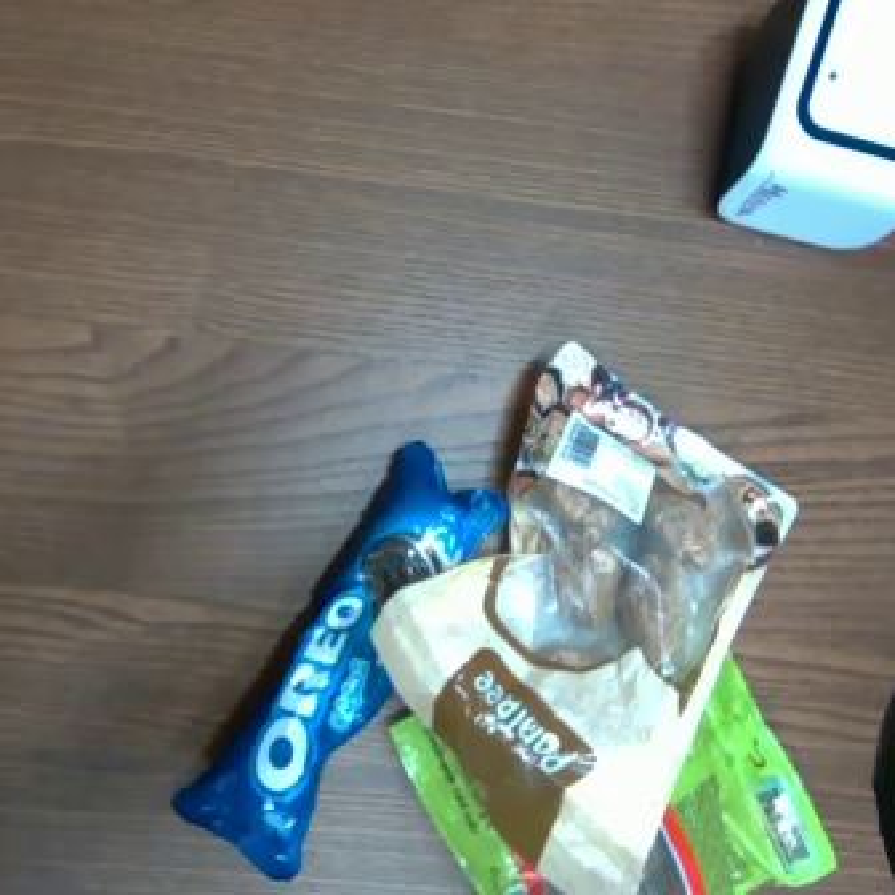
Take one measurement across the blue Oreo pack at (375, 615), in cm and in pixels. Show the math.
Physical size ≈ 17.4 cm
Opposite edges: (232, 839), (454, 494)
Size in the image = √((454 - 232)² + (839 - 494)²) = 410 px
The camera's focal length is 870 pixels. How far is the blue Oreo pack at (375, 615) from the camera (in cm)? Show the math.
Distance = focal length × physical size / size in the image = 870 × 17.4 / 410 = 36.9 cm
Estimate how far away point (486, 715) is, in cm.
37.0
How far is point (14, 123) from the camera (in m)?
0.421
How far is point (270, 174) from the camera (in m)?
0.434
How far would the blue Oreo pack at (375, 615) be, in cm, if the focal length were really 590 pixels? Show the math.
Distance = focal length × physical size / size in the image = 590 × 17.4 / 410 = 25.0 cm
